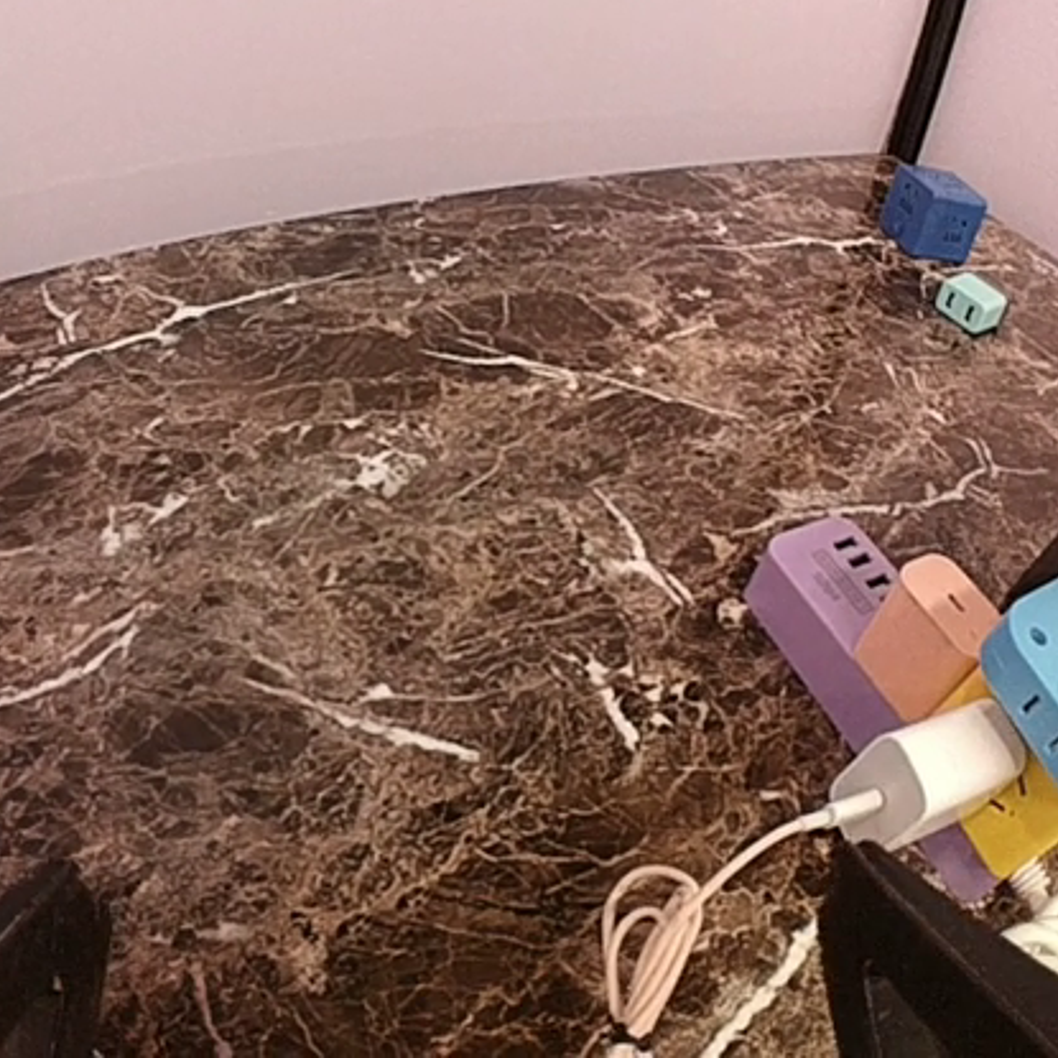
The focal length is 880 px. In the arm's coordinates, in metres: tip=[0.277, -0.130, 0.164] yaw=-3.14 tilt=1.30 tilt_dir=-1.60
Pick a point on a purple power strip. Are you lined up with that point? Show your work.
Purple power strip: pixel (819, 585)
Going straight down, the gripper lands: below the image
Offset right in the image ≈ 0.151 m
Offset up in the image ≈ 0.168 m
Image right, in the arm's axes = (cos(yaw), sin(yaw)) = (cos(-3.14), sin(-3.14)) = (-1.000, -0.002)
Image up, in the arm's axes = (-sin(yaw), cos(yaw)) = (0.002, -1.000)
Move = offset right × image right + offset up × image up = 0.151 × (-1.000, -0.002) + 0.168 × (0.002, -1.000) = (-0.151, -0.168) m
Target = tip + move = (0.277, -0.130) + (-0.151, -0.168) = (0.126, -0.298) m
Distance to move = √((-0.151)² + (-0.168)²) = 0.226 m
Lined up (within 0.02 m)? 0.226 ≥ 0.02, so no
